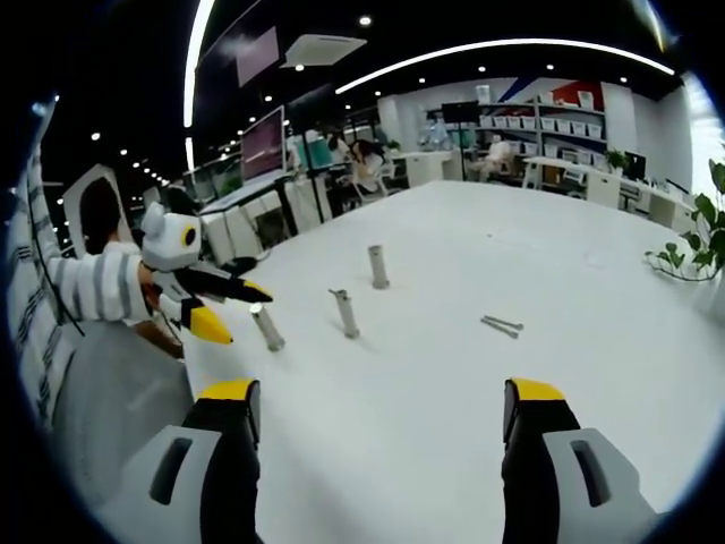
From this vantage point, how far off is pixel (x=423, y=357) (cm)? About 24.2 cm.
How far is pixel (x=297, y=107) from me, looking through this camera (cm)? About 163.6 cm.
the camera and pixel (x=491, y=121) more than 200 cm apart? Yes.
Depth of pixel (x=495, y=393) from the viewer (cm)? About 18.5 cm.
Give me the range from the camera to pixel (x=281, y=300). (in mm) About 385 mm.
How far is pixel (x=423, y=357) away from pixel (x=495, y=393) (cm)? About 8.7 cm.
